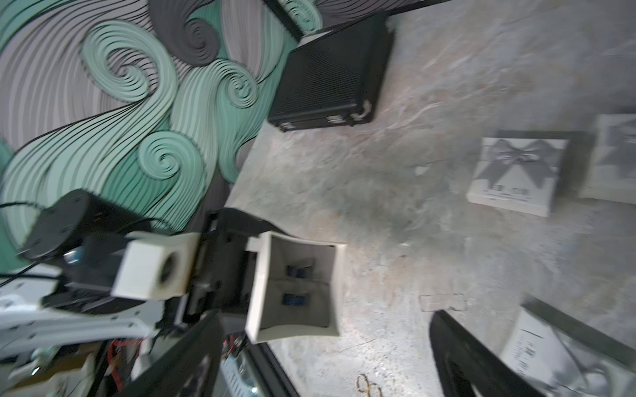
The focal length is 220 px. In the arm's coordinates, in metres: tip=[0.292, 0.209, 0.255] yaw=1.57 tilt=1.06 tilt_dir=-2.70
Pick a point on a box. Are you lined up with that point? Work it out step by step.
Box: pixel (296, 285)
Spot straight below the gripper: (447, 315)
Error right in the picture ~ -0.075 m
Error up in the picture ~ 0.022 m
Picture right, in the arm's axes = (cos(yaw), sin(yaw)) = (cos(1.57), sin(1.57)) = (0.001, 1.000)
Picture up, in the arm's axes = (-sin(yaw), cos(yaw)) = (-1.000, 0.001)
Move = error right * picture right + error up * picture up = -0.075 * (0.001, 1.000) + 0.022 * (-1.000, 0.001) = (-0.022, -0.075) m
New position = tip + move = (0.292, 0.209) + (-0.022, -0.075) = (0.270, 0.134) m
Distance to move = sqrt((-0.022)**2 + (-0.075)**2) = 0.078 m
Lined up (within 0.02 m)? 0.078 >= 0.02, so no
